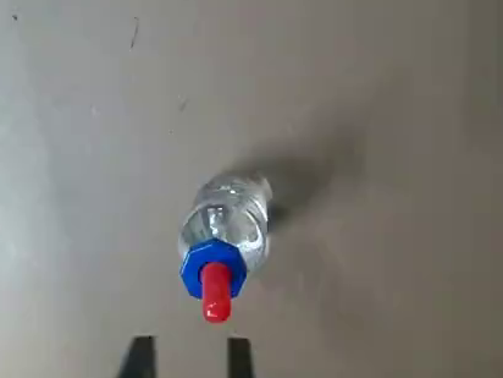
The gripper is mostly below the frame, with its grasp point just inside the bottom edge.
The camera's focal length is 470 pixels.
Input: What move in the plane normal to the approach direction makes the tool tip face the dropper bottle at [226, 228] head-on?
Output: Right by 13 millimetres, up by 20 millimetres.
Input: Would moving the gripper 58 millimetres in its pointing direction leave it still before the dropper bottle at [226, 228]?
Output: Yes.
